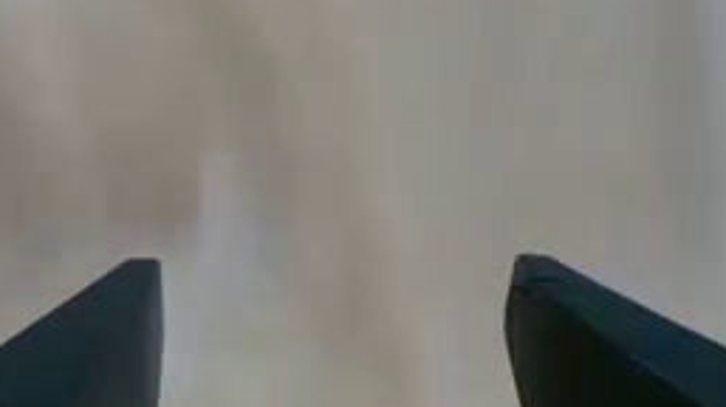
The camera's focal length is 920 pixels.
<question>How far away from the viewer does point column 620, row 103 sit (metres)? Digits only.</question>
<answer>0.125</answer>
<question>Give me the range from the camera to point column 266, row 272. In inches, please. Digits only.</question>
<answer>5.0</answer>
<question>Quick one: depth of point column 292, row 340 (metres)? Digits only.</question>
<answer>0.132</answer>
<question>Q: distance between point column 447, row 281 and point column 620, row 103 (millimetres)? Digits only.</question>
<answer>33</answer>
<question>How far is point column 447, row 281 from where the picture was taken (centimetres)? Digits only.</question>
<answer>13.1</answer>
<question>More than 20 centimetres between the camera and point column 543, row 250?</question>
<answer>no</answer>
